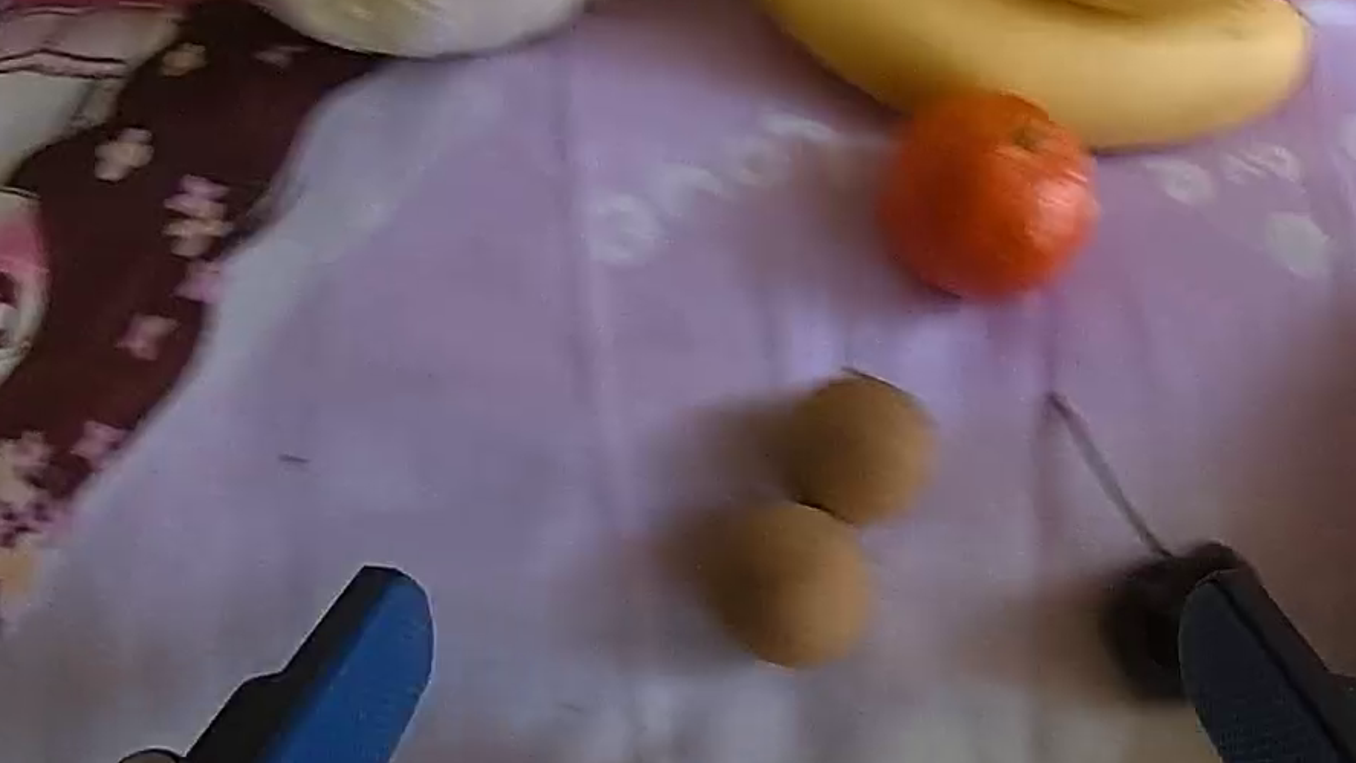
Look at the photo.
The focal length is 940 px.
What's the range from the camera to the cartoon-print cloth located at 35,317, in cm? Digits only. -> 15.2
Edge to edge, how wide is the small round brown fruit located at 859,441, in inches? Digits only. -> 1.0
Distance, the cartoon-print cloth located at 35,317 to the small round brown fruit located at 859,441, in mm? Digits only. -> 174
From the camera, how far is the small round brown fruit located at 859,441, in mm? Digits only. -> 146
